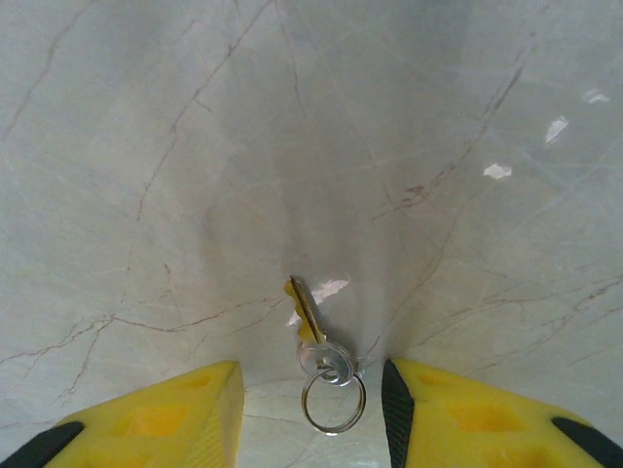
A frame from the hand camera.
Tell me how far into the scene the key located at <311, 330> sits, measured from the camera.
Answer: It's roughly 8.6 cm from the lens.
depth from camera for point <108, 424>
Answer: 6.4 cm or so.
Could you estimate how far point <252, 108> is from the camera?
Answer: It's about 6.6 cm away.
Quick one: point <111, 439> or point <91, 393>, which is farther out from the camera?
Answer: Point <91, 393>, I'd say.
